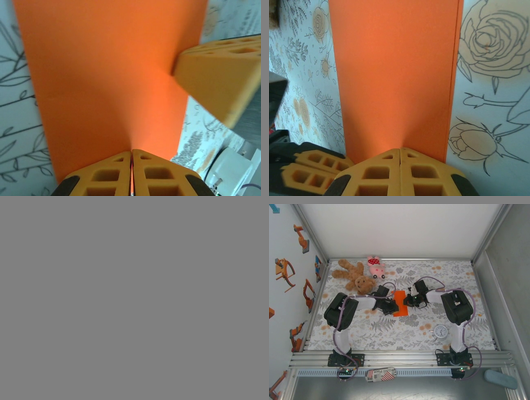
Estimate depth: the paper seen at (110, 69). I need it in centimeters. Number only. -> 6.3
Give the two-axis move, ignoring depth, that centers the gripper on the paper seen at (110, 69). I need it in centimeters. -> left: 0.9 and up: 5.5
